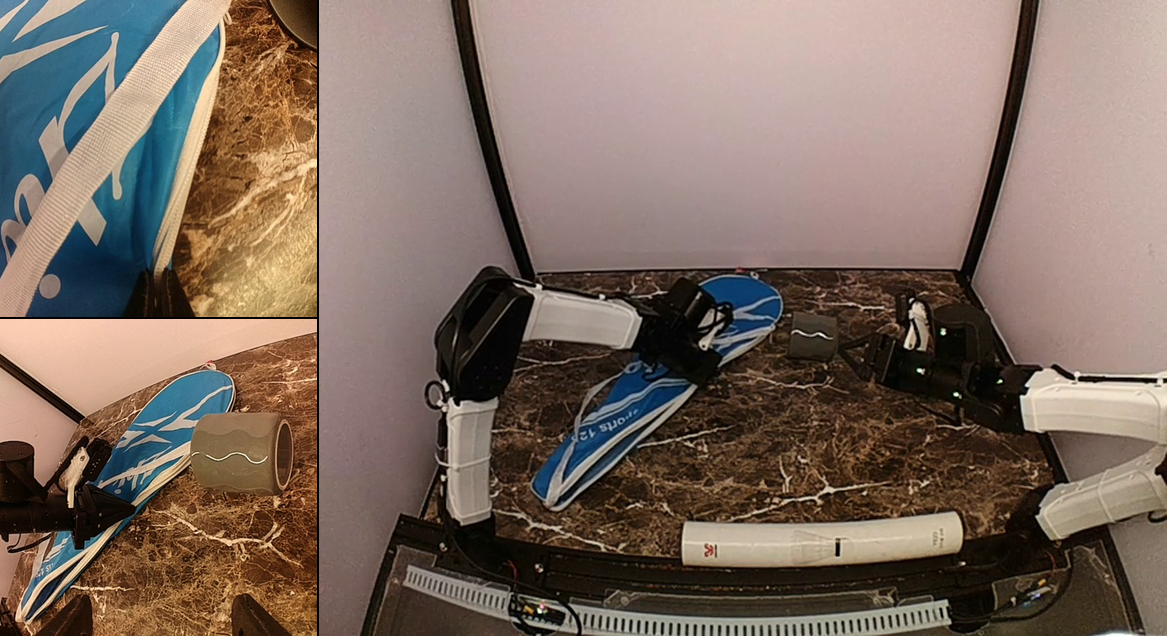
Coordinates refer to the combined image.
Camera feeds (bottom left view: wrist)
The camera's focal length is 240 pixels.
**Question:** camera to the grey cap at x=241, y=452 distance pls
Measure in cm. Roughly is fine. Number only.
**Answer:** 21

**Question:** Not the length, the width: how wide is the grey cap at x=241, y=452? Measure in cm. Roughly is fine. Number only.
**Answer:** 8

